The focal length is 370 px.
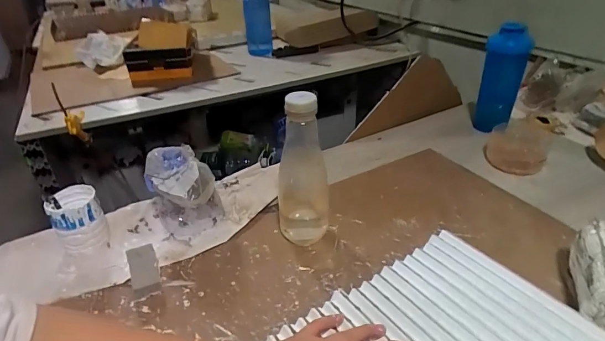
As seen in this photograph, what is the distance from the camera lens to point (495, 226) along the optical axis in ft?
1.886

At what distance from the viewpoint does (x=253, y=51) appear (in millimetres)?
1849

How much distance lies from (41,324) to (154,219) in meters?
0.362

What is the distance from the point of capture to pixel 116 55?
68.61 inches

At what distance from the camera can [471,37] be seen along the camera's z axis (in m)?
1.305

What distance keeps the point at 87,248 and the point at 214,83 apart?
92.2 centimetres

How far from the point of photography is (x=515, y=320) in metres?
0.404

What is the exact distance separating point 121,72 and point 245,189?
1.122 metres

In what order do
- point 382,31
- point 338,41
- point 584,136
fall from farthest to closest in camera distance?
point 338,41 > point 382,31 > point 584,136

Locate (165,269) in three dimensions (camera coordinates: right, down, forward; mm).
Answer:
(-197, 143, 536)

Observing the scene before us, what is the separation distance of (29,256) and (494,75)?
0.919m

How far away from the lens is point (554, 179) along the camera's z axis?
0.663m

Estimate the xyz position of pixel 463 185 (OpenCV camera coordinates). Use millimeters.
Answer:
(279, 26, 645)

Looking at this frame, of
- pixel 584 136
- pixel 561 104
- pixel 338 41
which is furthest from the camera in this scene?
pixel 338 41

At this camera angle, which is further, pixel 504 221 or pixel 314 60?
pixel 314 60

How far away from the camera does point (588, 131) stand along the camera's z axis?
0.822 metres

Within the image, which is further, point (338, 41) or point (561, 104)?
point (338, 41)

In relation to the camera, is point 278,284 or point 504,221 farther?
point 504,221

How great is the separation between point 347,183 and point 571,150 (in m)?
0.476

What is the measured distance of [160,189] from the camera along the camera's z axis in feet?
1.873

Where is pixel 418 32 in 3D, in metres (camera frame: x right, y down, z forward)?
(0.431, -0.510, 1.379)

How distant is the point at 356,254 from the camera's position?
54.9cm

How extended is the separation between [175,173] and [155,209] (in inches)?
5.51
